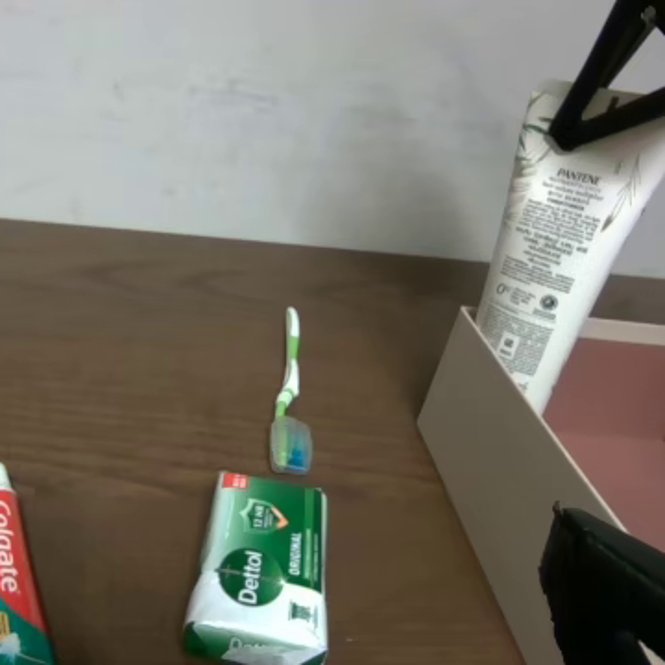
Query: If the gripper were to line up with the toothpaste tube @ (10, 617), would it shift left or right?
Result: left
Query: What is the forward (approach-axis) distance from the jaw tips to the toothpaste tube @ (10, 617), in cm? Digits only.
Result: 9.0
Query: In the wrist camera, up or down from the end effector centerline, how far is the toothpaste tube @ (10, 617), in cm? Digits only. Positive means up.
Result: -13.1
